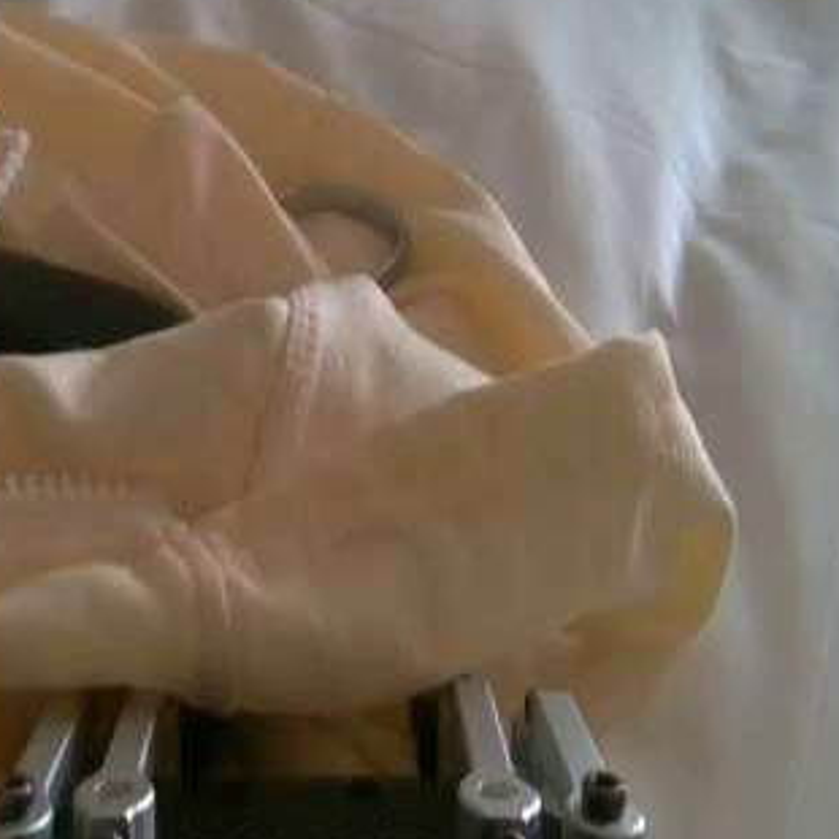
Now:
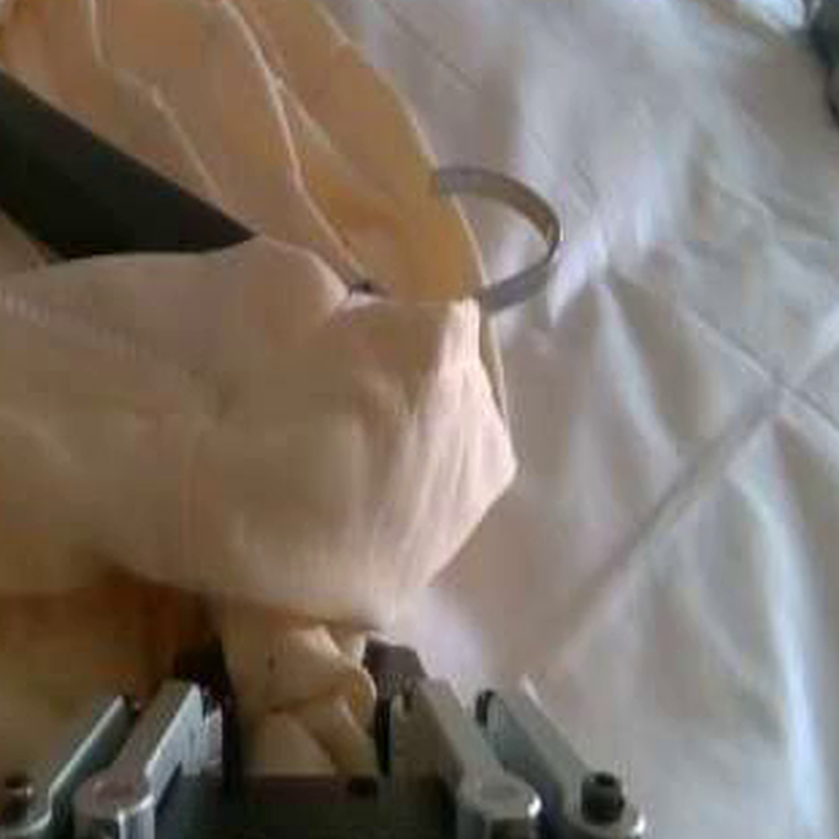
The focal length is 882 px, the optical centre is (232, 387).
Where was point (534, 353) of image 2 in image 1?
[685, 367]
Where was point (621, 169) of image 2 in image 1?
[656, 89]
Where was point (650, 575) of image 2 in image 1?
out of view
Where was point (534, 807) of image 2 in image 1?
on the gripper
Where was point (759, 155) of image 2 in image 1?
[761, 8]
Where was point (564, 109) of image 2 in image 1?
[573, 48]
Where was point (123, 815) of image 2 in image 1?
moved
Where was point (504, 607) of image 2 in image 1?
out of view
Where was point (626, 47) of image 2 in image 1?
out of view
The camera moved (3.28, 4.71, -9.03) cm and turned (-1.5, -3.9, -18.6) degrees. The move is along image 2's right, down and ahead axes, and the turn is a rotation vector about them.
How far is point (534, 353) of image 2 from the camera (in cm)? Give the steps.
In image 1: (685, 367)
Lens distortion: small
With the camera's turn undone = (685, 367) rotated by (1.5, 3.9, 18.6) degrees = (748, 504)
Disparity in x = 748 - 534 = 214 px
Pixels from centre = 748 - 232 = 516 px
Depth = (focal length * move right - pixels from centre * move ahead) / disparity = (882 * 3.28 - 516 * (-9.03)) / 214 = (2892.96 - (-4659.48)) / 214 = 7552.44 / 214 = 35.3 cm
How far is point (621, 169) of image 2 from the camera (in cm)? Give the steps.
In image 1: (656, 89)
Lens distortion: small, but non-square pixels can throw off triangulation
Estimated depth ~ 46.5 cm
